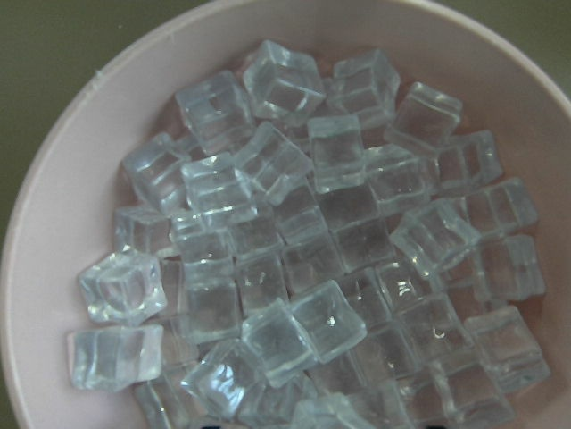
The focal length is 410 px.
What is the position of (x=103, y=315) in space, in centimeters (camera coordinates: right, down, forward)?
(-6.7, 3.8, 15.1)

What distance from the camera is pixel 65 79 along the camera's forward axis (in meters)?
0.223

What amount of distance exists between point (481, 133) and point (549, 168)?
0.089 feet

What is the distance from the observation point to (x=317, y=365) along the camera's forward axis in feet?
0.543

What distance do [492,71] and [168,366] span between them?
0.158m

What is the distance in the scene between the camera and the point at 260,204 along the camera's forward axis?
0.546 ft

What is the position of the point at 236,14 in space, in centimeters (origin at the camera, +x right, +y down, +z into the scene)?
(-1.6, -6.4, 13.2)

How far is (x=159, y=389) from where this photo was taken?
158 mm

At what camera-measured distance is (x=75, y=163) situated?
0.136 m

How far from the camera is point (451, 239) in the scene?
0.165 metres

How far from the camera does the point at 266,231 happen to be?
17.1 cm

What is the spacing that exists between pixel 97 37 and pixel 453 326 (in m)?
0.229

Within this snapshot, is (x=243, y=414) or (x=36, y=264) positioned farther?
(x=243, y=414)

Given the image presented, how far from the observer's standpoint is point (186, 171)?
159 mm

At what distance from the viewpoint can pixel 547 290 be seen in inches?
6.34

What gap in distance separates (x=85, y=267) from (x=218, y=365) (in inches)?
2.46

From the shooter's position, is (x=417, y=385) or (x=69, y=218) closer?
(x=69, y=218)

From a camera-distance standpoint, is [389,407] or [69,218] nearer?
[69,218]

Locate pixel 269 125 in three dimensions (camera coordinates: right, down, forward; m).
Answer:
(-0.006, -0.034, 0.161)

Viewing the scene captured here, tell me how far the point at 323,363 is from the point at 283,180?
0.247 ft

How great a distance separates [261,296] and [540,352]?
4.28 inches
